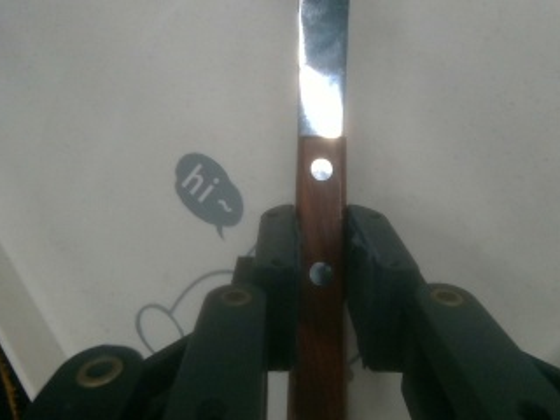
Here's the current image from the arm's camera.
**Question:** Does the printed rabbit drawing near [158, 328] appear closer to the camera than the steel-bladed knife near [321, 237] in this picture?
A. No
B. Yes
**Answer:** A

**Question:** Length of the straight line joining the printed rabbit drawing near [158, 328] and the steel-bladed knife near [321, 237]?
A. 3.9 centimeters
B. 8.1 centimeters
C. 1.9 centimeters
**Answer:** B

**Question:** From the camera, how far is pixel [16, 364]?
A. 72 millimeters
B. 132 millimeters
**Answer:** B

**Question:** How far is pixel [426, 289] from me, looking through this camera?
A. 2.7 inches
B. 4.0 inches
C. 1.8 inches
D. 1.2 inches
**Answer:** A

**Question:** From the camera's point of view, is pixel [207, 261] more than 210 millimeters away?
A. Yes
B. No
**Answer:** B

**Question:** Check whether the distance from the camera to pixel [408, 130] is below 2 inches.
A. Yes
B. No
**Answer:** B

